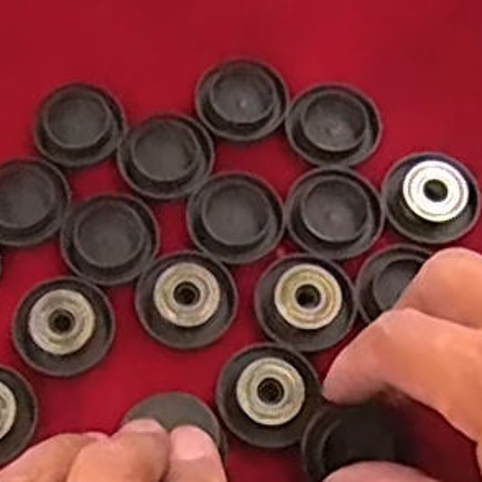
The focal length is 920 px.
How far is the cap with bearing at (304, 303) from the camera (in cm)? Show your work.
Endpoints: (253, 304), (356, 304)
Physical span: about 3.4 cm
Apparent span = 356 - 253 = 103 px
Distance from the camera = focal length * physical span / apparent span = 920 * 3.4 / 103 = 30.4 cm
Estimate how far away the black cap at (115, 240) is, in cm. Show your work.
Endpoints: (59, 240), (159, 240)
Physical span: about 3.4 cm
Apparent span = 159 - 59 = 100 px
Distance from the camera = focal length * physical span / apparent span = 920 * 3.4 / 100 = 31.3 cm
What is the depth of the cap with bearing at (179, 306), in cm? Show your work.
Endpoints: (134, 300), (237, 300)
Physical span: about 3.4 cm
Apparent span = 237 - 134 = 103 px
Distance from the camera = focal length * physical span / apparent span = 920 * 3.4 / 103 = 30.4 cm
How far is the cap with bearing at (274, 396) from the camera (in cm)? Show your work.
Endpoints: (267, 342), (267, 449)
Physical span: about 3.4 cm
Apparent span = 449 - 342 = 107 px
Distance from the camera = focal length * physical span / apparent span = 920 * 3.4 / 107 = 29.2 cm
